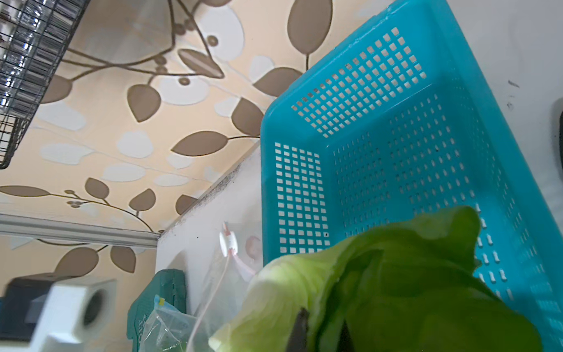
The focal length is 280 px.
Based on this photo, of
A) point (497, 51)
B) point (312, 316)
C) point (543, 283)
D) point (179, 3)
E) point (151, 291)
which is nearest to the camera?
point (312, 316)

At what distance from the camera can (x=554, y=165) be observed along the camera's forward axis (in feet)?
0.72

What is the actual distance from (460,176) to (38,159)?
723mm

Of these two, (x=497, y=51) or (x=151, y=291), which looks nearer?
(x=497, y=51)

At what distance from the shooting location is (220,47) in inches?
17.75

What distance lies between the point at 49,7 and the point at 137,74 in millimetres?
249

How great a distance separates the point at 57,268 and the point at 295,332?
889 mm

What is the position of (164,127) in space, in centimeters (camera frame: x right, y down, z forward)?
(-22.2, -8.8, 56.3)

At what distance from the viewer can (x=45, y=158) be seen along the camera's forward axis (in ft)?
1.93

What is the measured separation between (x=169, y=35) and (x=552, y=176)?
49.4cm

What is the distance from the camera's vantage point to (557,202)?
0.699 feet

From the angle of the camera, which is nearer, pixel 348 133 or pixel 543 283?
pixel 543 283

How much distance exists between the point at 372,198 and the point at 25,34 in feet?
1.20

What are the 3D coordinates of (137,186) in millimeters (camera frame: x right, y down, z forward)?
(-332, 20, 692)

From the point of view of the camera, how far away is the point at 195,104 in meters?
0.53

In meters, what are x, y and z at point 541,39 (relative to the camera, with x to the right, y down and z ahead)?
(0.267, -0.130, 0.249)

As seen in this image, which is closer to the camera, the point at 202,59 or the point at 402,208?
the point at 402,208

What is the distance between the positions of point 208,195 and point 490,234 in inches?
23.26

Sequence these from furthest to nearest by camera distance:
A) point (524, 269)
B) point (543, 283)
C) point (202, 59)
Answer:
point (202, 59), point (524, 269), point (543, 283)

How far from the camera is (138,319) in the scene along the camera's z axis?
69.2 centimetres

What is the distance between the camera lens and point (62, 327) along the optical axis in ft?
0.61

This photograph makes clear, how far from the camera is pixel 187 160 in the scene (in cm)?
64.6

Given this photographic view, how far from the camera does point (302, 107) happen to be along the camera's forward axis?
38.5 cm
